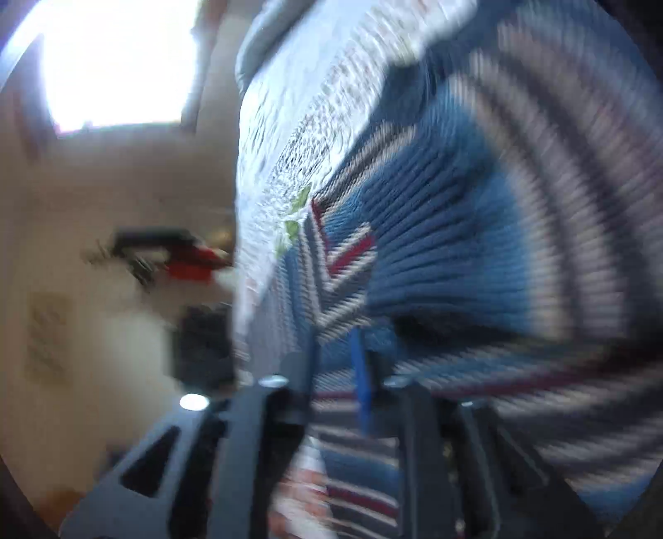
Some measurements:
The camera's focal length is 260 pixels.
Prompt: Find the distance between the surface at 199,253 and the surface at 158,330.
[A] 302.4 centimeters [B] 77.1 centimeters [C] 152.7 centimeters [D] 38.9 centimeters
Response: [B]

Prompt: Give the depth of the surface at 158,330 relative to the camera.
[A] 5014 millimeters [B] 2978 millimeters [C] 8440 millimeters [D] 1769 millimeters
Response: [D]

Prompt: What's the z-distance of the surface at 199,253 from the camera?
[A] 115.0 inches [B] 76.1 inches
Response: [B]

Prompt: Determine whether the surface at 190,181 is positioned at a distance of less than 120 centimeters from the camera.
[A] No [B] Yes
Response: [A]

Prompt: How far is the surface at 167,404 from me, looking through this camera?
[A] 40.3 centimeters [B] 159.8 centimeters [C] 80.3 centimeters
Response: [B]

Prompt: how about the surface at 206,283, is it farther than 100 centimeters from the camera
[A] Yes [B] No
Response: [A]

